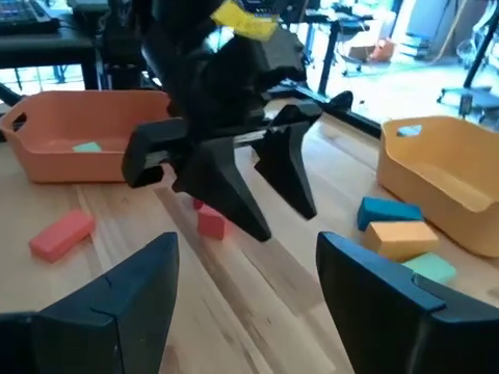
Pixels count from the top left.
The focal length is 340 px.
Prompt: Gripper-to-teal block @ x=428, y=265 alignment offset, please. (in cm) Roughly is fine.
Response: right by 19 centimetres, down by 13 centimetres

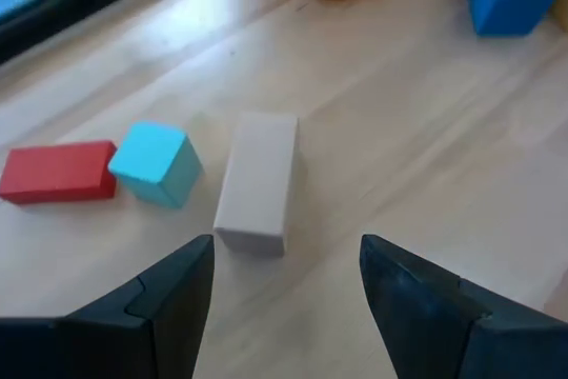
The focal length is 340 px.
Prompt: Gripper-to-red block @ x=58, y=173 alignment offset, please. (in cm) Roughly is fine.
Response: left by 12 centimetres, up by 0 centimetres

